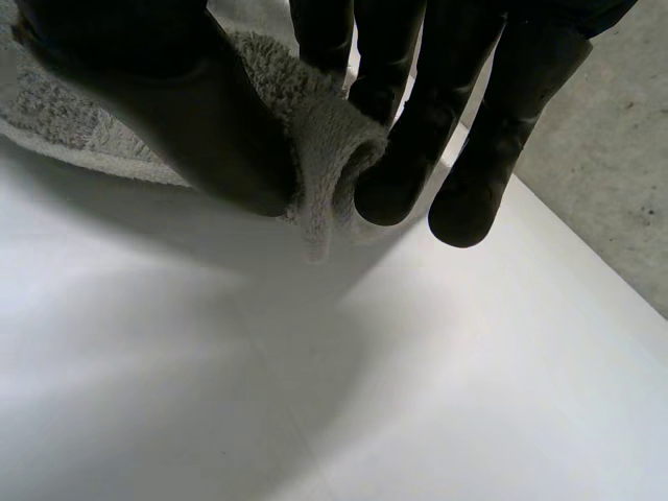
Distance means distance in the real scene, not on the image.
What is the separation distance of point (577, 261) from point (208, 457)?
450mm

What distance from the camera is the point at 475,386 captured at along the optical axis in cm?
19.9

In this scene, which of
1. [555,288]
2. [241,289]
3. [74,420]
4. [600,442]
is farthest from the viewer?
[555,288]

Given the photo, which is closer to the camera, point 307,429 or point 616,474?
point 307,429

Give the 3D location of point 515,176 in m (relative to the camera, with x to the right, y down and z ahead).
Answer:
(0.269, -0.102, 0.597)

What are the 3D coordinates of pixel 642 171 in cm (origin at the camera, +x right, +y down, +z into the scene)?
(38.7, -9.3, 50.5)

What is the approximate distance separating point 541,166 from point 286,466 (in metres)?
0.584

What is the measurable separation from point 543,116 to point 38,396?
643mm

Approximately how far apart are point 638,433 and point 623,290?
10.49 inches

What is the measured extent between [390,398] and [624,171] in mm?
519

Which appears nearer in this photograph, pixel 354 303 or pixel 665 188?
pixel 354 303

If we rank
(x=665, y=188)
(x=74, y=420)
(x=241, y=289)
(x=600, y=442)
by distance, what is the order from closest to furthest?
(x=74, y=420)
(x=241, y=289)
(x=600, y=442)
(x=665, y=188)

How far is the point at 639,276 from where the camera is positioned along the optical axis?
1.670 ft

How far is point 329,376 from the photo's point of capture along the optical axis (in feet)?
0.522

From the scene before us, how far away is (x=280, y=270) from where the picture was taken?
0.594ft

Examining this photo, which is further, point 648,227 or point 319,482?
point 648,227

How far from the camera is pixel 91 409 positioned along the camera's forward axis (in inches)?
4.50

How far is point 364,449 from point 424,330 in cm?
7.7

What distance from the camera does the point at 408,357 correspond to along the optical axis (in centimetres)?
18.9

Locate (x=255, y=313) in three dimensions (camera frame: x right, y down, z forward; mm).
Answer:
(-29, 26, 161)

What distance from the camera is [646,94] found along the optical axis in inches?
19.54

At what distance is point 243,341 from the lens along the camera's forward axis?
0.495ft

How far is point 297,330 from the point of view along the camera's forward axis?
0.544 feet
